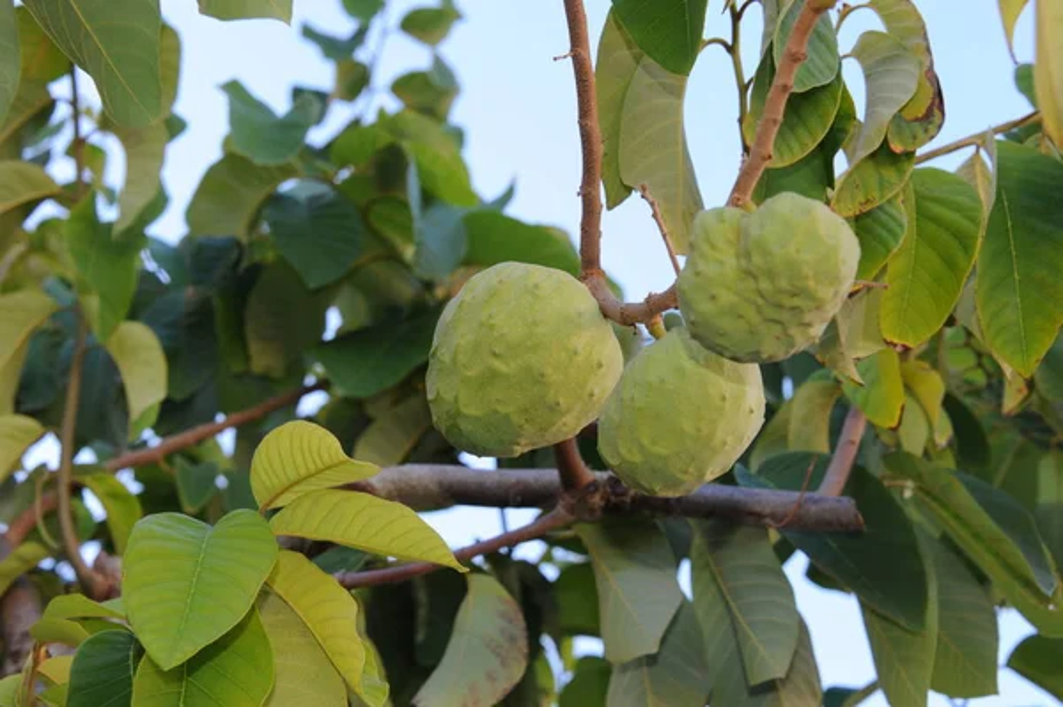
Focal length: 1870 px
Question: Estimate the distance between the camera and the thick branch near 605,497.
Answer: about 35.9 in

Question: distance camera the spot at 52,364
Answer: about 53.5 in

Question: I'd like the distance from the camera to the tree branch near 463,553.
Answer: about 36.0 in

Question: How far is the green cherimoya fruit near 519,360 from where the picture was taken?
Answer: about 28.5 in

